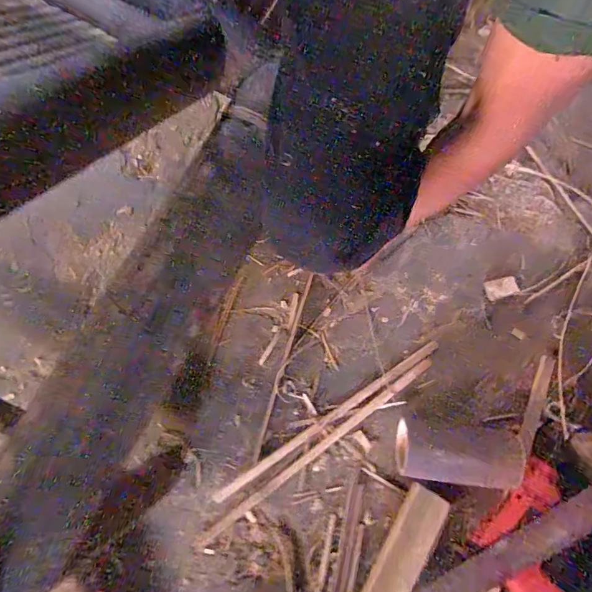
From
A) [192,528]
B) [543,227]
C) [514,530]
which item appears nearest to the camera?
[514,530]

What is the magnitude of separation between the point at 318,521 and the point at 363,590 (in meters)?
0.10

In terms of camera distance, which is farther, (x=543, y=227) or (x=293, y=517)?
(x=543, y=227)

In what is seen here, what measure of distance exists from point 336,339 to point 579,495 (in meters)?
0.39

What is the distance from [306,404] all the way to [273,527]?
0.18 m

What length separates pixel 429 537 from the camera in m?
0.56

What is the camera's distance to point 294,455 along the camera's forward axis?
1.975ft

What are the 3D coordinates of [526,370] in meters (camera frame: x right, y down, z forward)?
(0.362, 0.116, 0.612)

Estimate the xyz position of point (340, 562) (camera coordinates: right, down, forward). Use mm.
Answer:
(64, 382, 566)

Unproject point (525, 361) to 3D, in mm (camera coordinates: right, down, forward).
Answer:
(363, 103, 618)

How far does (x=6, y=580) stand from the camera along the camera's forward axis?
52.1 centimetres

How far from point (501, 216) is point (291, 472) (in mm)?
557

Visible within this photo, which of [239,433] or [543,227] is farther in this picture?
[543,227]

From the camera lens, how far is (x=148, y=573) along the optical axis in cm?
56.6

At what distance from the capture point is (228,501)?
58.7cm

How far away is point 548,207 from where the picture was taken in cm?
68.0

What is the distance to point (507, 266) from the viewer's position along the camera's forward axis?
0.67 metres

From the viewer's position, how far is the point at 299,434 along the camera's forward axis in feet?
2.00

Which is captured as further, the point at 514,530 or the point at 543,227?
the point at 543,227

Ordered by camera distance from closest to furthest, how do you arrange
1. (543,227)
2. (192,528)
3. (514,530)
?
(514,530) < (192,528) < (543,227)

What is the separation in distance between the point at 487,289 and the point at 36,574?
77.9 cm

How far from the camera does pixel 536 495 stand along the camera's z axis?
0.53 meters

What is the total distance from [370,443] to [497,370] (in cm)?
23.4
